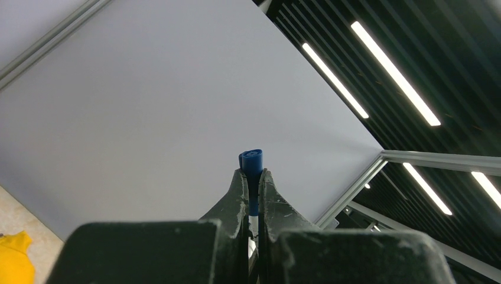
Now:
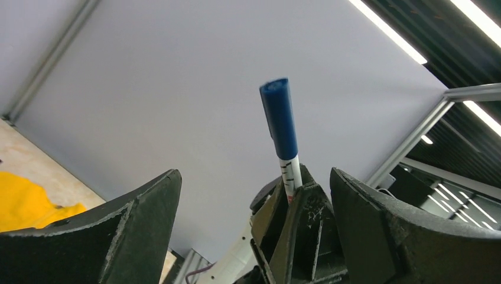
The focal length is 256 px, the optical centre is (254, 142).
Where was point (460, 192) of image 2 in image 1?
hidden
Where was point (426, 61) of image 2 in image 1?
[368, 117]
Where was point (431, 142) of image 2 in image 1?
[369, 187]
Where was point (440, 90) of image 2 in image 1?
[377, 150]
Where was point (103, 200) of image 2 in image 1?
[46, 227]
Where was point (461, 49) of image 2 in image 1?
[395, 111]
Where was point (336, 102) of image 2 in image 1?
[294, 150]
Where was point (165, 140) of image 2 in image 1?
[127, 169]
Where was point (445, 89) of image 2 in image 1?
[381, 150]
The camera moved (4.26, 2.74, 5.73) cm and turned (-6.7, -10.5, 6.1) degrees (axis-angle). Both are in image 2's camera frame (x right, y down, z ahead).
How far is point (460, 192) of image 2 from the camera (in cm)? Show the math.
In image 1: hidden, so can't triangulate
Estimated depth ~ 426.4 cm
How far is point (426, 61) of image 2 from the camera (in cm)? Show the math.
In image 1: (368, 117)
Lens distortion: small
Without the rotation = (368, 117) rotated by (6.7, 10.5, -6.1) degrees = (428, 65)
Disparity in y = 65 - 61 = 4 px, too small to triangulate
Estimated depth ~ 269.5 cm
